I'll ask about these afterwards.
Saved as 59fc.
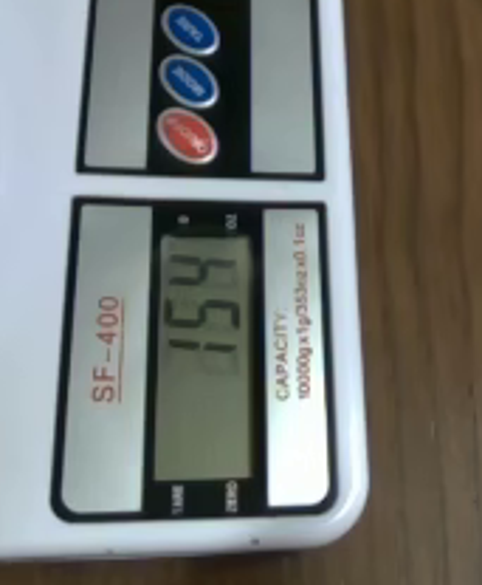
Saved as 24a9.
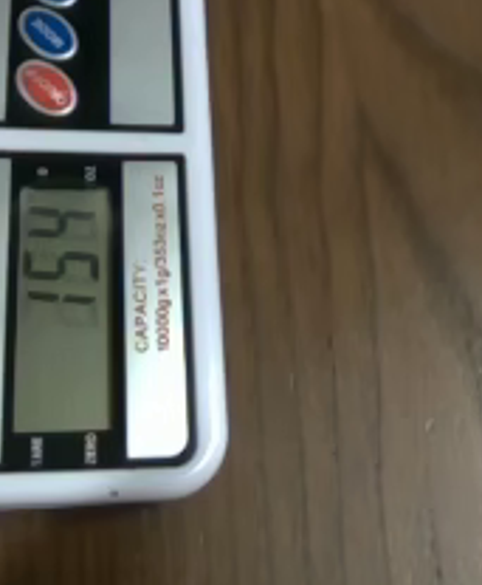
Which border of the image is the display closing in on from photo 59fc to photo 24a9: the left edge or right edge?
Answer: left edge
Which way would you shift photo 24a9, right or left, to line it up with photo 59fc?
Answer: right
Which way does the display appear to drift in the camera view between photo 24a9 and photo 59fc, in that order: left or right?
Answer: right
